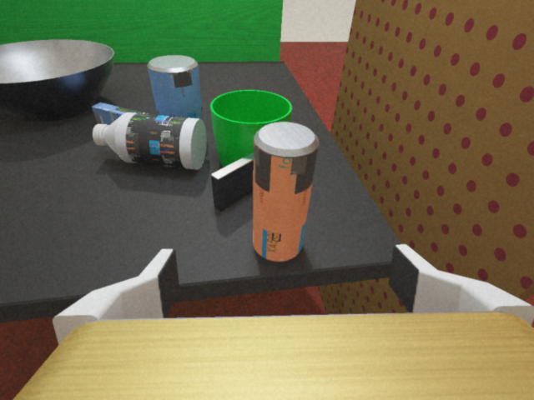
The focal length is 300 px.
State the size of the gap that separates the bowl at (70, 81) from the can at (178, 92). approx. 100mm
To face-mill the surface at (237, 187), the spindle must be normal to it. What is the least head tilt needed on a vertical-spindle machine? approx. 90°
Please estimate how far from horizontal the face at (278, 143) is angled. approx. 1°
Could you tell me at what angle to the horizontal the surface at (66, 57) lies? approx. 58°
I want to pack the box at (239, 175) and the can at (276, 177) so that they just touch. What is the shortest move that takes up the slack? approx. 57mm
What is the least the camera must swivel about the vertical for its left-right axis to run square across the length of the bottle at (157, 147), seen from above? approx. 84°
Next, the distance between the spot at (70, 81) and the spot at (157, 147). approx. 211mm
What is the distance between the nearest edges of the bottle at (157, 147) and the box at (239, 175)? approx. 63mm
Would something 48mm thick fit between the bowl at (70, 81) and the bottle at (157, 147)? yes
